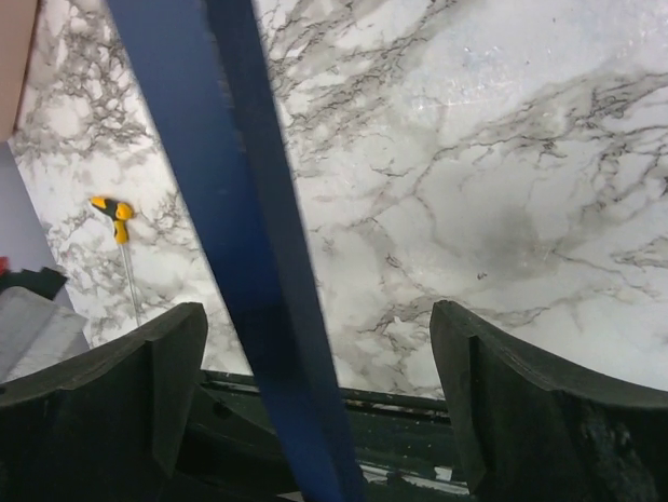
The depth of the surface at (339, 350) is 398 millimetres.
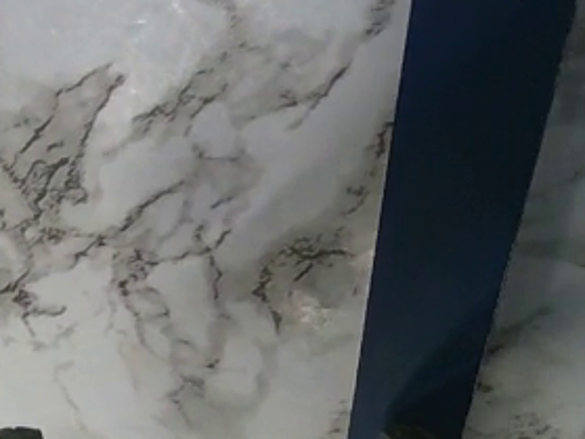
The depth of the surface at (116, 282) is 179 millimetres.
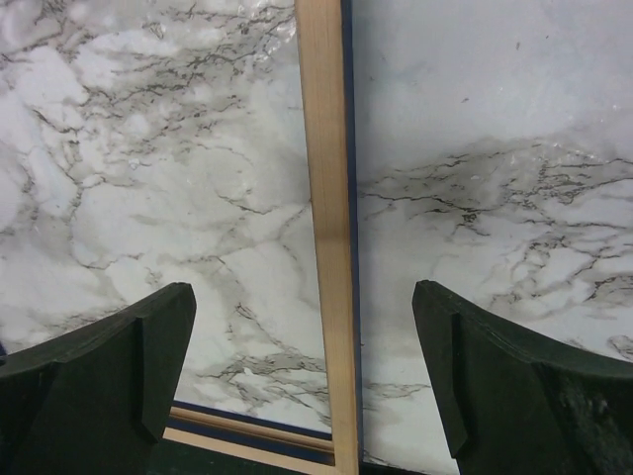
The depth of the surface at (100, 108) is 194 millimetres.
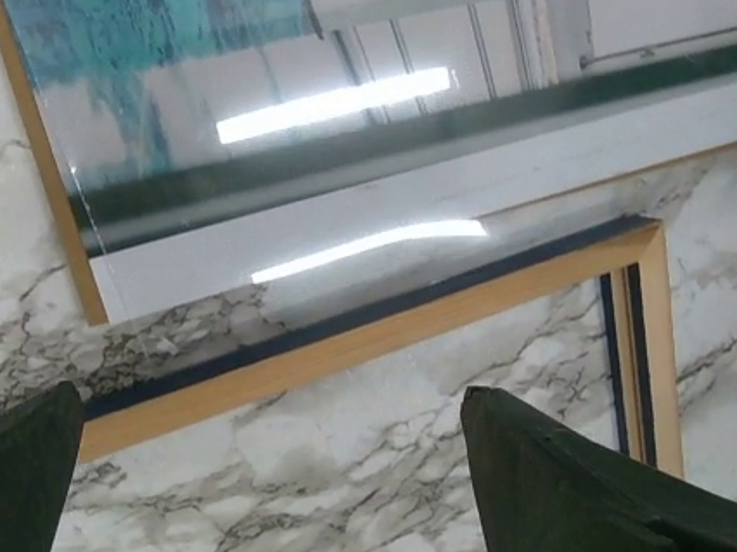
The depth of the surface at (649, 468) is 100 millimetres.
